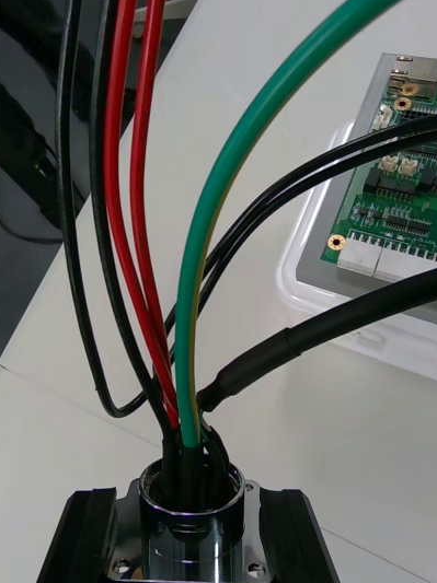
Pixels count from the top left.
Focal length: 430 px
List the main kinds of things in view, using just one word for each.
Wires, connector, circuitboard, table
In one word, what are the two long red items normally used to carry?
Electricity
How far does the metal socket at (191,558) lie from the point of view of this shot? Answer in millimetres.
Somewhere near 91 millimeters.
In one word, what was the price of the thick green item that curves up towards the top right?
Unknown
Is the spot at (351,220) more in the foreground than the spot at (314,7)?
yep
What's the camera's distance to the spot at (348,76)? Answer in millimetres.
The spot at (348,76) sits about 462 millimeters away.
